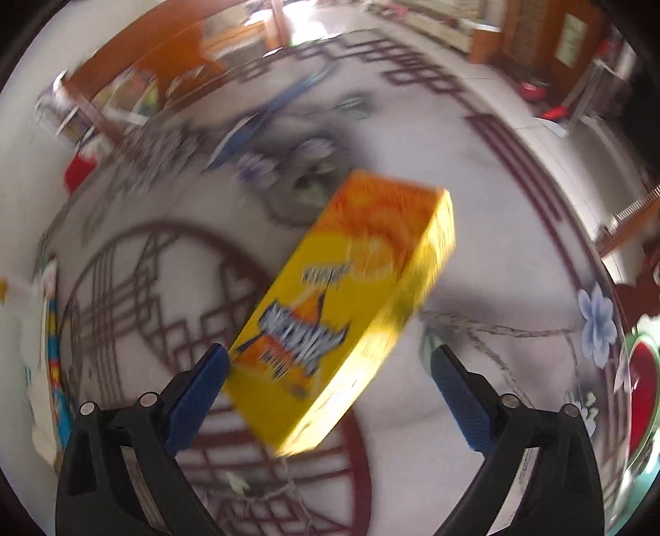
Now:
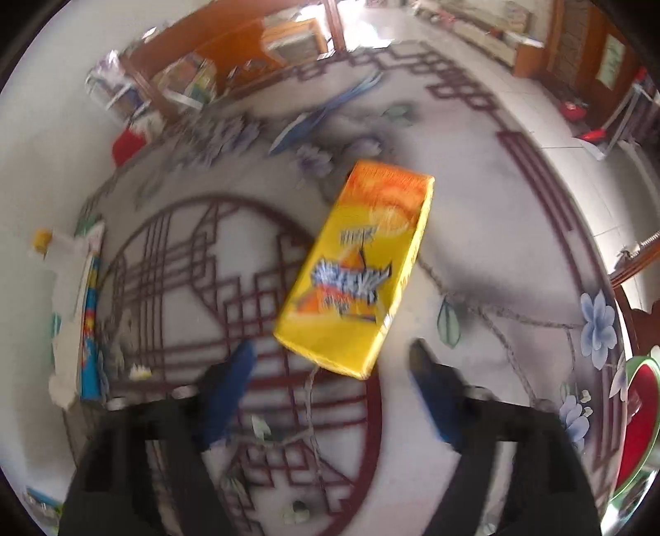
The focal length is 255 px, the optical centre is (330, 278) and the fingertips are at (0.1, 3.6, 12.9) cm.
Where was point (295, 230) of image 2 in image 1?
[239, 258]
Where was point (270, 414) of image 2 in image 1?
[245, 469]
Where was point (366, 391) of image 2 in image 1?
[345, 442]
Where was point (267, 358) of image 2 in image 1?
[227, 412]
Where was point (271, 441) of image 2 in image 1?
[252, 497]
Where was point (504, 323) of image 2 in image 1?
[498, 342]
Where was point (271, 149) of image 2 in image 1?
[209, 163]
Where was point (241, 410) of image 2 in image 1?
[213, 465]
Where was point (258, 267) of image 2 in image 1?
[204, 306]
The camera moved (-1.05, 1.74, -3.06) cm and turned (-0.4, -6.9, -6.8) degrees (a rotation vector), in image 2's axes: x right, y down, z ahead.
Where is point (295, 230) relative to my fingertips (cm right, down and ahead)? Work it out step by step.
In image 1: (239, 258)
Lens distortion: too large to triangulate
Estimated depth ≈ 19.5 cm
Right of the camera = (x - centre x) * depth / focal length = (295 - 330) * 19.5 / 255 = -2.7 cm
Down from the camera = (y - centre y) * depth / focal length = (230 - 278) * 19.5 / 255 = -3.7 cm
From the fingertips = (right, down, depth) - fingertips = (-2.7, -3.7, 19.5) - (0.1, 3.6, 12.9) = (-2.8, -7.3, 6.6) cm
Between the fingers? no
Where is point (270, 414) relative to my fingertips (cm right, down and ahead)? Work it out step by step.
In image 1: (245, 469)
Lens distortion: too large to triangulate
Estimated depth ≈ 15.6 cm
Right of the camera ≈ -4.2 cm
Down from the camera ≈ 9.5 cm
From the fingertips = (right, down, depth) - fingertips = (-4.2, 9.5, 15.6) - (0.1, 3.6, 12.9) = (-4.3, 5.9, 2.7) cm
Between the fingers? no
